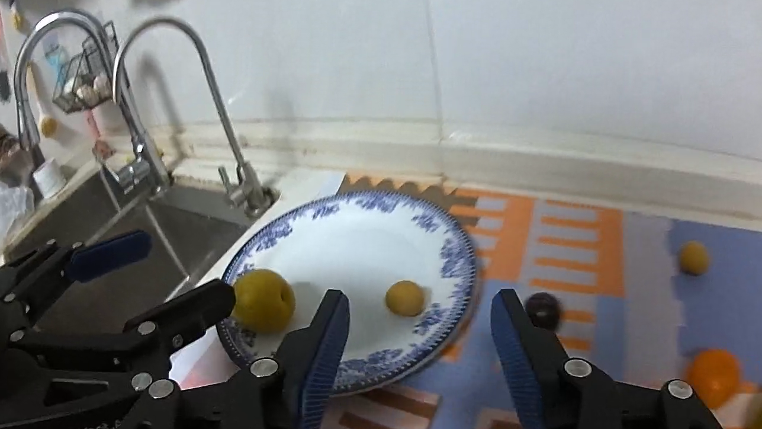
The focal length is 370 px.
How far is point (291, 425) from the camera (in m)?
0.06
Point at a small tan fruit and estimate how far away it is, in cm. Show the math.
Pixel: (405, 298)
Edge pixels: (385, 294), (425, 302)
Size in pixels = √((425 − 385)² + (302 − 294)²) = 41 px
Physical size ≈ 2.8 cm
Depth = focal length × physical size ÷ size in pixels = 370 × 2.8 ÷ 41 = 25.3 cm
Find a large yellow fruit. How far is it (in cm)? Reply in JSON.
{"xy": [263, 301], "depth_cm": 23.1}
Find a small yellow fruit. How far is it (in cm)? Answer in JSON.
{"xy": [694, 257], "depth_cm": 23.4}
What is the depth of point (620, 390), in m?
0.07
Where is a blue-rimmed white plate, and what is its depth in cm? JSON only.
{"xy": [456, 260], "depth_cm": 28.5}
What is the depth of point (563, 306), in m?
0.25
